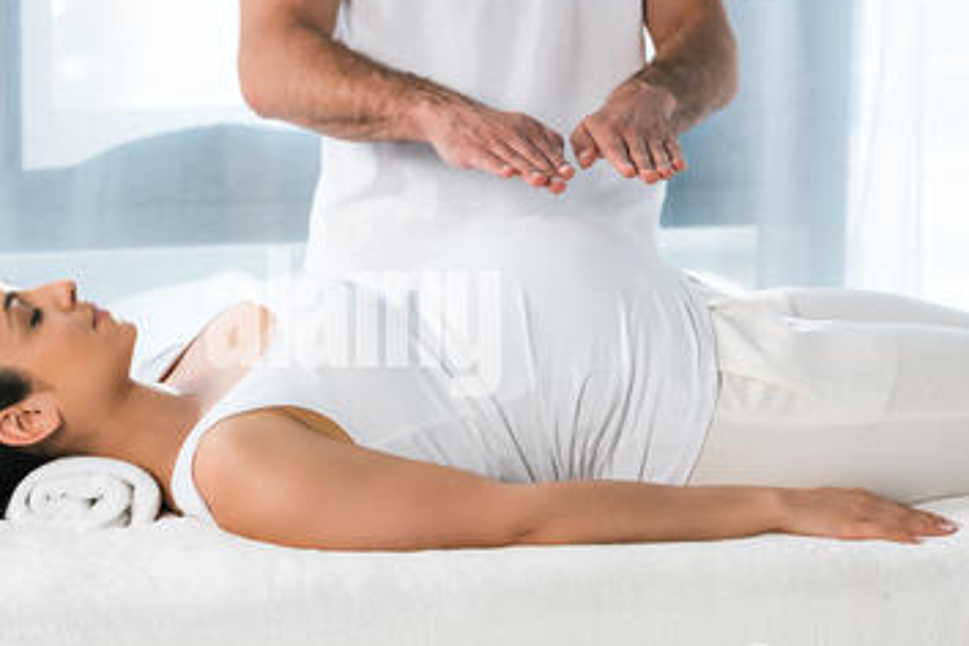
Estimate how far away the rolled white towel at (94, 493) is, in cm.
287.9
